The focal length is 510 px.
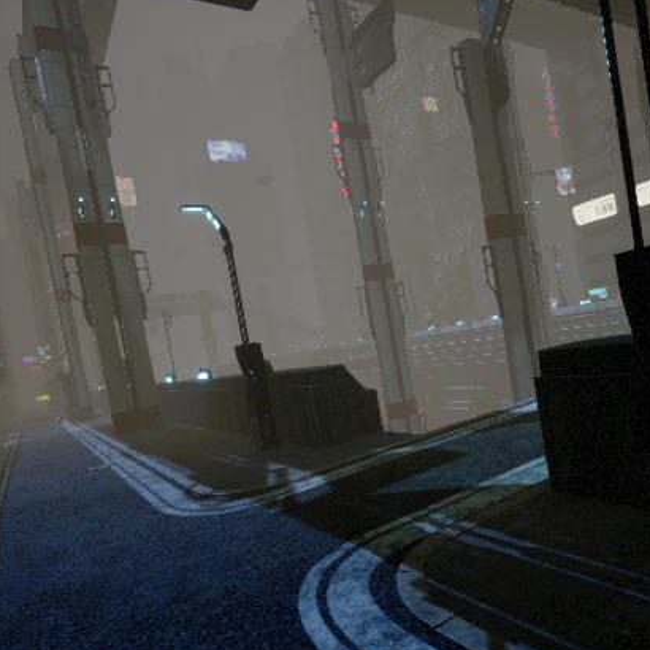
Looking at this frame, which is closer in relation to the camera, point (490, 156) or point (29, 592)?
point (29, 592)

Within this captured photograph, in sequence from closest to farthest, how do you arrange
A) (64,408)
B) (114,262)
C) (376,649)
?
(376,649), (114,262), (64,408)

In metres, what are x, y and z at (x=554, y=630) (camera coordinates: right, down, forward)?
(1.86, 2.49, 3.83)

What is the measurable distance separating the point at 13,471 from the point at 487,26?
87.7 ft

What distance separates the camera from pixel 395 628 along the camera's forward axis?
170 inches

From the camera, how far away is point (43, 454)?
22564 mm

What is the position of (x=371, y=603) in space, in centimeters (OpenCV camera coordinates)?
(47, 278, 482)

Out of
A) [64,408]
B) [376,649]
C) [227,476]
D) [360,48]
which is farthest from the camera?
[64,408]

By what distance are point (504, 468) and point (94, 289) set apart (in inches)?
854

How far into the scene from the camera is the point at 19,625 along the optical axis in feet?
19.2

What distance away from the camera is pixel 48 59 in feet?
82.1

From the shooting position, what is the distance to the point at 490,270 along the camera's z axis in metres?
77.3

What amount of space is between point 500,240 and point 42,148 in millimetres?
48499

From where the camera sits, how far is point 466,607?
14.4ft

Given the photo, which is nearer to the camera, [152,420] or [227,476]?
[227,476]

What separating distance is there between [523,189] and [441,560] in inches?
1601

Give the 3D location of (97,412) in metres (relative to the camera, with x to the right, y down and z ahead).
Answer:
(-20.83, 8.33, 47.36)

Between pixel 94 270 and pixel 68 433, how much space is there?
11.8 m

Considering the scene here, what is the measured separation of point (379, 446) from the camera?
11786 mm

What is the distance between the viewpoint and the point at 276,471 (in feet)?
36.6

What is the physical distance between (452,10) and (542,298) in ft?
84.6

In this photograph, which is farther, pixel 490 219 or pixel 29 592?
pixel 490 219

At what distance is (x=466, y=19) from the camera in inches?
1872
